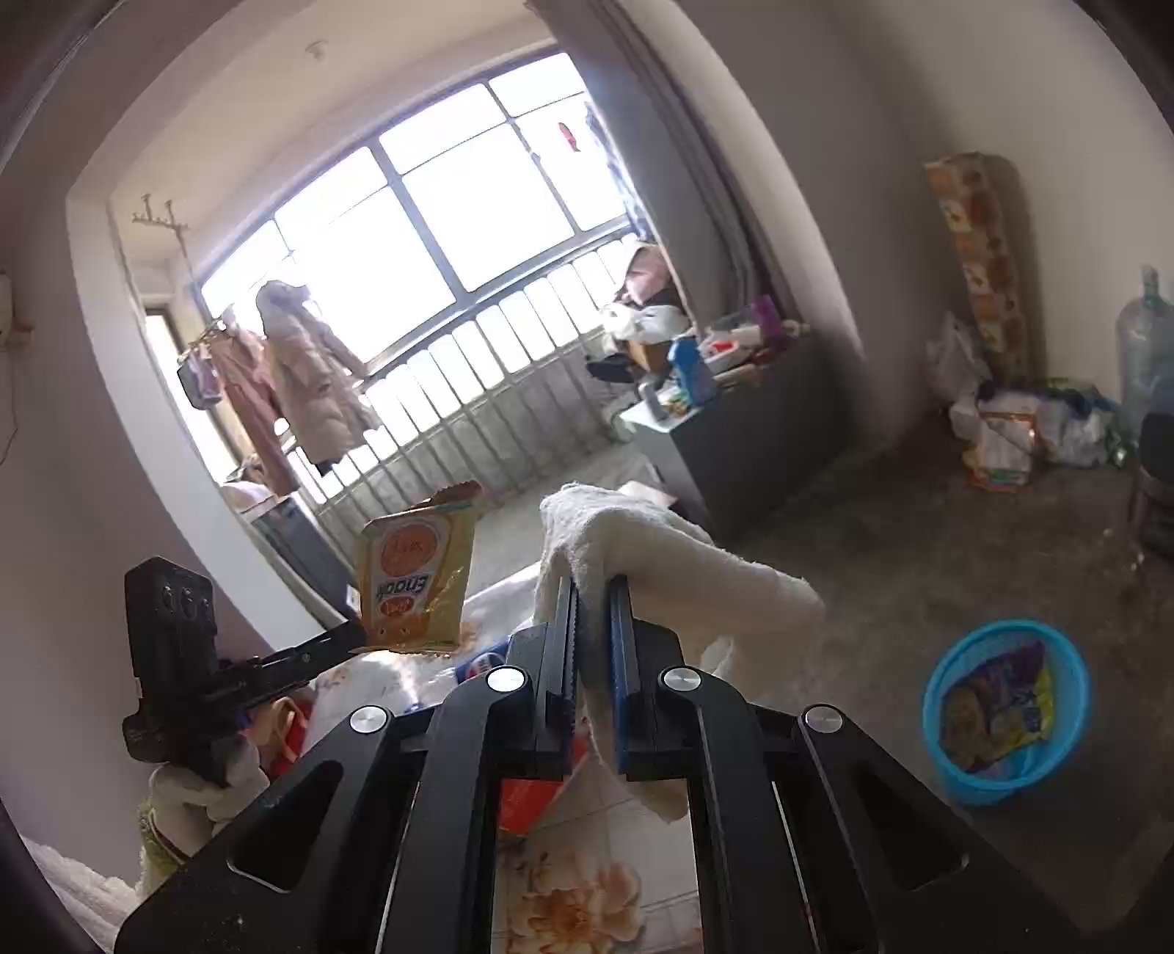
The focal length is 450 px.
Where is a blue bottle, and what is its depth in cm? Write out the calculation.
Position in the image: (695, 376)
Edge pixels: (677, 337), (706, 402)
Size in the image = √((706 - 677)² + (402 - 337)²) = 71 px
Actual size ≈ 18.6 cm
Depth = focal length · actual size / size in the image = 450 · 18.6 / 71 = 117.9 cm
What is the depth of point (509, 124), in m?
1.958
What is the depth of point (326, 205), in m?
1.876
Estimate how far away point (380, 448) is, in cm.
236.0
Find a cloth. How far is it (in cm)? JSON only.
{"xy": [328, 419], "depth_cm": 167.0}
